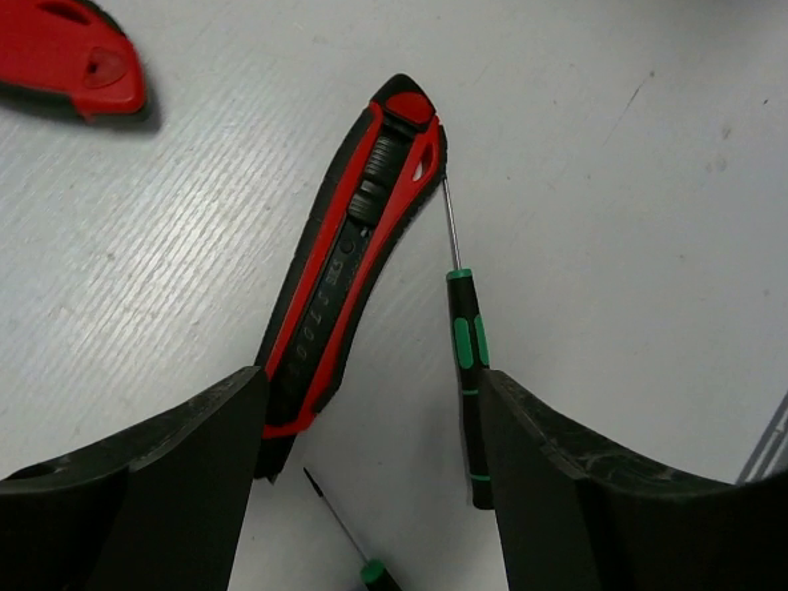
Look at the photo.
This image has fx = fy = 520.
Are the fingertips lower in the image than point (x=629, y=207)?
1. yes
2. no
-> 1
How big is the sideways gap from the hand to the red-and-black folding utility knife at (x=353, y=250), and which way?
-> 0.9 cm left
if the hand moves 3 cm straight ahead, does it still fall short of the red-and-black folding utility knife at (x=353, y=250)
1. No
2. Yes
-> 2
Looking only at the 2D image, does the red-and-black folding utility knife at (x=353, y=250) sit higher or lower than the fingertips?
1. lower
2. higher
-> 2
